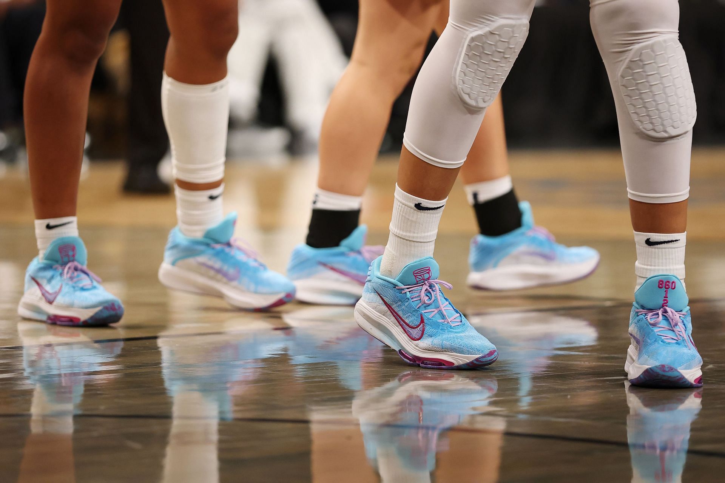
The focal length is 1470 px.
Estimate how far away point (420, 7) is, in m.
3.07
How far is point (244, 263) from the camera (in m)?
3.09
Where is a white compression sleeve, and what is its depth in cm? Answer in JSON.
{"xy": [196, 128], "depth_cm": 309.3}
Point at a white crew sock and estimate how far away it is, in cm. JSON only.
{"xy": [410, 231], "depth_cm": 250.7}
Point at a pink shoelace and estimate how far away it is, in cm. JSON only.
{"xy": [431, 297], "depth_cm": 253.1}
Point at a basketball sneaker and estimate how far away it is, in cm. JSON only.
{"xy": [420, 319], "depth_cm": 251.3}
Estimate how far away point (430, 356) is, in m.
2.49
